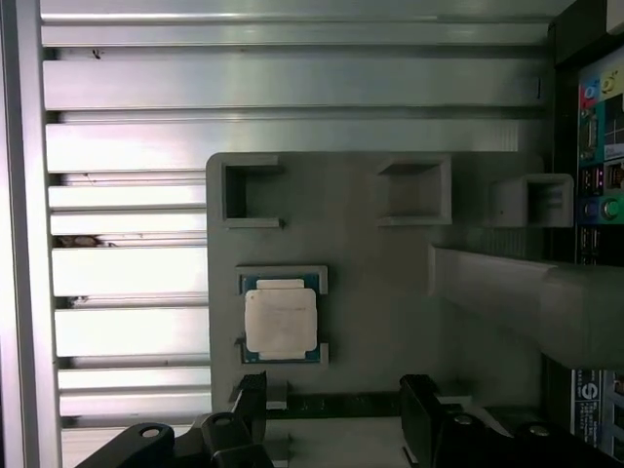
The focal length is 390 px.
z offset the spot at (579, 18) from the spot at (165, 432): 0.118 m
lens-to-spot at (246, 329) distance: 0.232 m
the spot at (297, 280) z-depth: 0.233 m
sensor-to-spot at (594, 133) distance: 0.222 m
true distance the spot at (579, 18) to the spot at (165, 432): 0.281 m
depth reading for the spot at (214, 333): 0.245 m
distance from camera to the spot at (583, 102): 0.229 m
